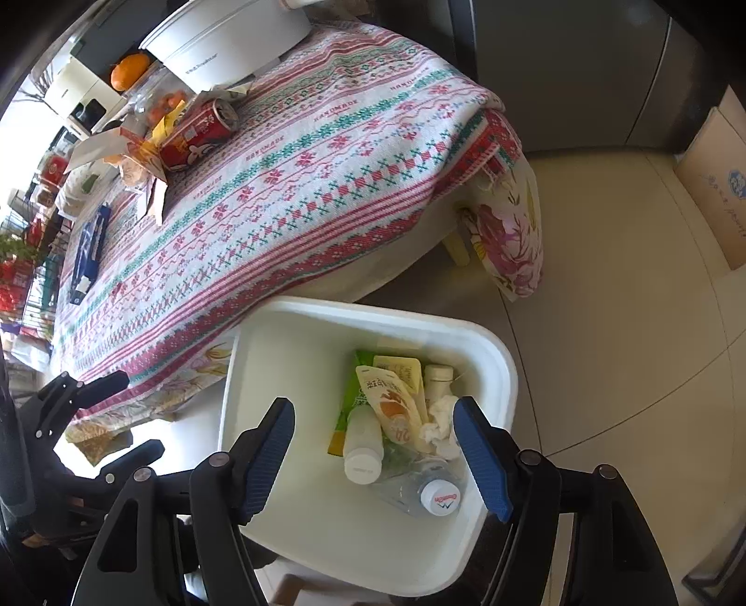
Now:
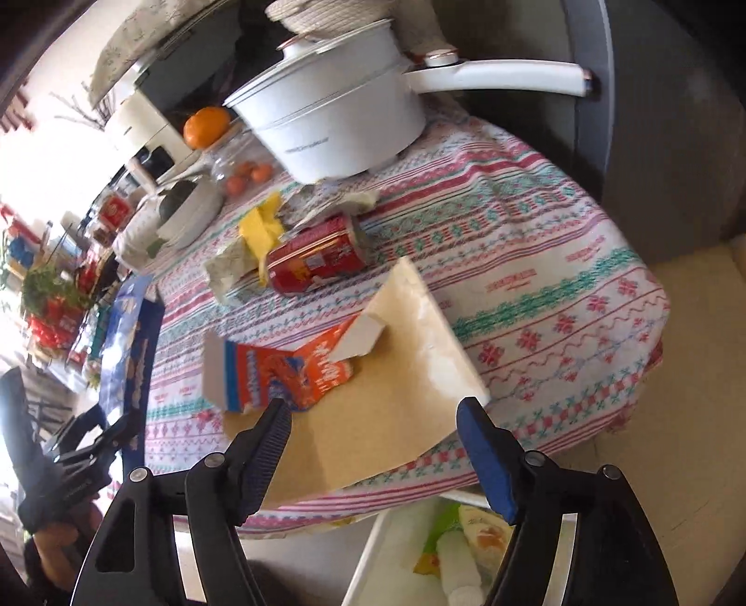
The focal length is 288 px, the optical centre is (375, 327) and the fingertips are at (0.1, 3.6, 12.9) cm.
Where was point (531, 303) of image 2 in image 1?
[348, 119]
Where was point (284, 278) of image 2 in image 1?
[170, 153]
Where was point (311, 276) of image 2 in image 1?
[188, 147]
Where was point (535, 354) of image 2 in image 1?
[342, 148]
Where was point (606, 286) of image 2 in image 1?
[419, 93]
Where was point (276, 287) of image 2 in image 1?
[166, 163]
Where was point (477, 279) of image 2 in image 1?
[308, 117]
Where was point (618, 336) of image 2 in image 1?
[422, 119]
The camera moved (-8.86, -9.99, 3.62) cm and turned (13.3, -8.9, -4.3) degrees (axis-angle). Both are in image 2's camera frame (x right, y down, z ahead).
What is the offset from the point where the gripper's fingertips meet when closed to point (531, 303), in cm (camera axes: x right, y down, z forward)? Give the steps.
In image 1: (348, 119)
Lens distortion: too large to triangulate
Depth by eye ≈ 17.8 cm
Right of the camera ≈ 10.9 cm
Down from the camera ≈ -1.7 cm
From the fingertips = (right, down, depth) − fingertips = (10.9, -1.7, 17.8) − (0.1, 3.6, 12.9) = (10.8, -5.3, 4.9) cm
If I closed now, would that point be between the fingertips? no
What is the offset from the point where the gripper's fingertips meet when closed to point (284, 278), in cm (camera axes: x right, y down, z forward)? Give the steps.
In image 1: (170, 153)
Lens distortion: too large to triangulate
Depth by eye ≈ 23.5 cm
Right of the camera ≈ -7.7 cm
Down from the camera ≈ -4.2 cm
From the fingertips = (right, down, depth) − fingertips = (-7.7, -4.2, 23.5) − (0.1, 3.6, 12.9) = (-7.8, -7.8, 10.6) cm
If I closed now, would that point be between the fingertips? no
